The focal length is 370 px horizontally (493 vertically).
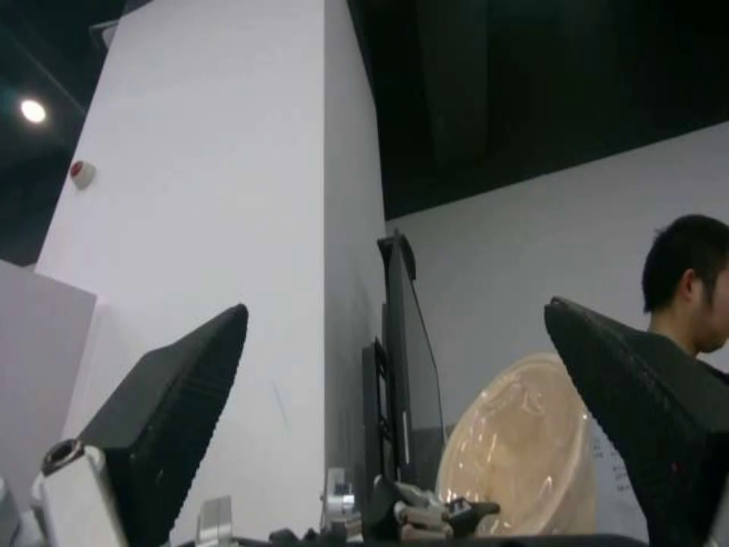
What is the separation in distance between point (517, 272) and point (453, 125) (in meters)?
1.029

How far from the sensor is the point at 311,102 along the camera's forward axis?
116.5cm

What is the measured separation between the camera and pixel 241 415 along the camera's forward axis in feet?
3.058

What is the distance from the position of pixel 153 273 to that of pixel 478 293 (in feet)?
7.264

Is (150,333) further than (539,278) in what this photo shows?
No

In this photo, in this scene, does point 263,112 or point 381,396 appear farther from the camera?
point 263,112

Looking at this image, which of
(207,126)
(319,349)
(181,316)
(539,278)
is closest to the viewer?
(319,349)

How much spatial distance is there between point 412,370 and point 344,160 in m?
0.680

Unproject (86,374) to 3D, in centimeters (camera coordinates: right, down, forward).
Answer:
(-88.8, 23.6, 117.2)

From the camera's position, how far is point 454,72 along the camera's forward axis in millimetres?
1951

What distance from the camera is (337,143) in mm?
1236

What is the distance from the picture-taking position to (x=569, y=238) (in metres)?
2.651

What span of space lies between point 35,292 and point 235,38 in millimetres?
947

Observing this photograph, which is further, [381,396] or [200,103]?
[200,103]

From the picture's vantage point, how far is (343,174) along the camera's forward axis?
4.143ft

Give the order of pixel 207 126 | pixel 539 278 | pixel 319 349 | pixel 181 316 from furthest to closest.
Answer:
pixel 539 278 > pixel 207 126 > pixel 181 316 > pixel 319 349

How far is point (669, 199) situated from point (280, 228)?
2.760 metres

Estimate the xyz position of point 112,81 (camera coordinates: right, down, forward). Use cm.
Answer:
(-117.3, -67.4, 169.8)

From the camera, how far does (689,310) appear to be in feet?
3.007

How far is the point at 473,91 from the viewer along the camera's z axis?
2.037 metres

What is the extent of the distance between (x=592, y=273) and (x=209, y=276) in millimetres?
2484

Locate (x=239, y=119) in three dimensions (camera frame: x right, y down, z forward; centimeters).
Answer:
(-43.3, -40.2, 126.9)

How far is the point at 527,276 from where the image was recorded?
2.688 meters
